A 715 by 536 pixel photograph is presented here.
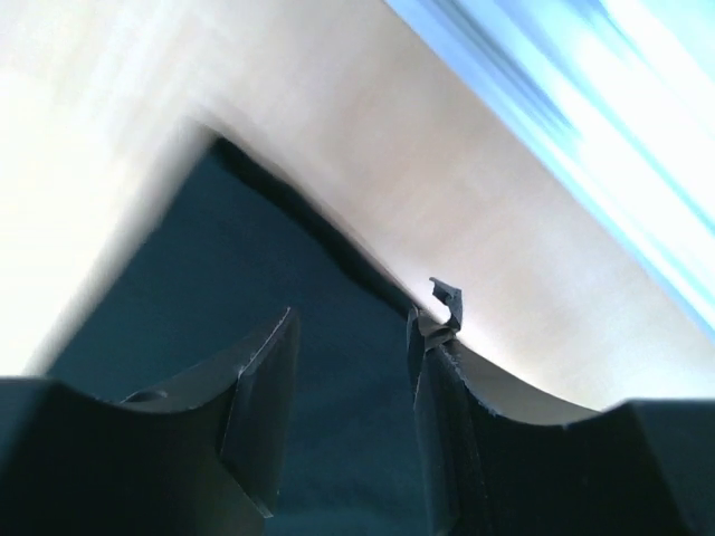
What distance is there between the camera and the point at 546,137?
0.529 ft

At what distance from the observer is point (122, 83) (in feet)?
0.61

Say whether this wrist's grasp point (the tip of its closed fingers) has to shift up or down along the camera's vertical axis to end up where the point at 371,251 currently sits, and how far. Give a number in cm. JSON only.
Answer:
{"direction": "up", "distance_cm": 2.5}

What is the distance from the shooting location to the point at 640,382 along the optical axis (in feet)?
0.63

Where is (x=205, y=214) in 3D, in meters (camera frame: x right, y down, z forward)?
(-0.073, -0.025, 0.206)

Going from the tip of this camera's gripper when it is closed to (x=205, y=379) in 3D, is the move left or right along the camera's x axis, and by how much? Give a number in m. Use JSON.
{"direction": "left", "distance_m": 0.027}

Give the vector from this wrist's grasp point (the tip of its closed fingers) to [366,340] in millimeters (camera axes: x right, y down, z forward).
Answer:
(7, 17, 65)

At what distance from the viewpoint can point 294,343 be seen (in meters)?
0.14

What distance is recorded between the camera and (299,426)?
25.0cm

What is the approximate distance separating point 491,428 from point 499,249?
0.424ft

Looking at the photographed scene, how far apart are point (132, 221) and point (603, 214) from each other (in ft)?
0.70

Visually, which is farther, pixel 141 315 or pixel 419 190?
pixel 141 315

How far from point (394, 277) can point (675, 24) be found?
0.13 meters

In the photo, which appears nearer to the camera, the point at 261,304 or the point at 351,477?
the point at 261,304

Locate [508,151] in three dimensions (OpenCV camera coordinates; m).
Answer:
(0.056, -0.044, 0.164)

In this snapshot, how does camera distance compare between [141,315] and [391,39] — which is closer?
[391,39]

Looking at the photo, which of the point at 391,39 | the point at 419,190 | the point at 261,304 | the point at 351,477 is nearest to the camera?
the point at 391,39

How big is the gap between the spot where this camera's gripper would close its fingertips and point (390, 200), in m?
0.06

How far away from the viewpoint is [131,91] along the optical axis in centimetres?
18.7

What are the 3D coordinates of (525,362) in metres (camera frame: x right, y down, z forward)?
(0.076, 0.044, 0.200)

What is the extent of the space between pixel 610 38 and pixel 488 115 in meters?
0.04

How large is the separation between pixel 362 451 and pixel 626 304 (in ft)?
0.51

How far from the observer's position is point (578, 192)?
6.51 inches

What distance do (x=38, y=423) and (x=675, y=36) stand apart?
187 mm

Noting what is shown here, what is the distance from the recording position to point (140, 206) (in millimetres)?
211

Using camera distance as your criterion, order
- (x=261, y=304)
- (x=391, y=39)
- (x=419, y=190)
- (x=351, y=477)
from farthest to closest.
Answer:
(x=351, y=477) → (x=261, y=304) → (x=419, y=190) → (x=391, y=39)

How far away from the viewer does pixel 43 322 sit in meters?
0.26
